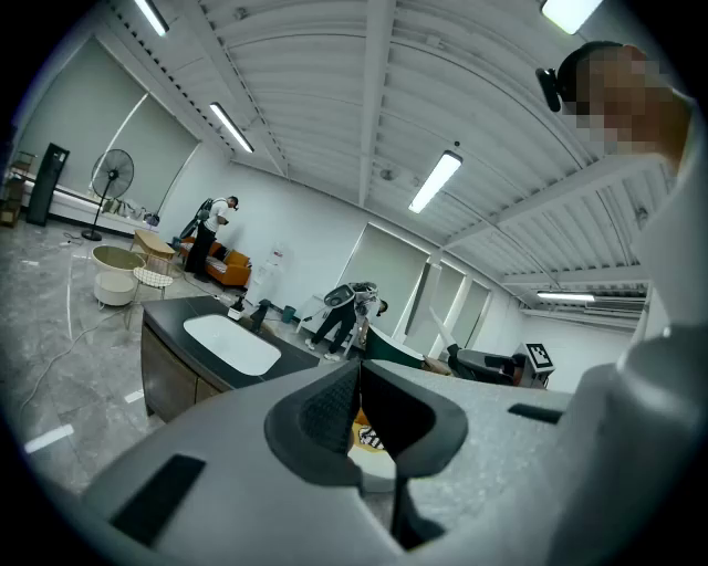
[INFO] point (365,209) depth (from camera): 312.7 cm.
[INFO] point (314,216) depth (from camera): 328.2 cm.
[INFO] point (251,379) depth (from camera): 48.5 cm.
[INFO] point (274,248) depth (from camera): 290.8 cm.
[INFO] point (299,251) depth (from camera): 323.4 cm.
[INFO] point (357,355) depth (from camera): 267.3 cm.
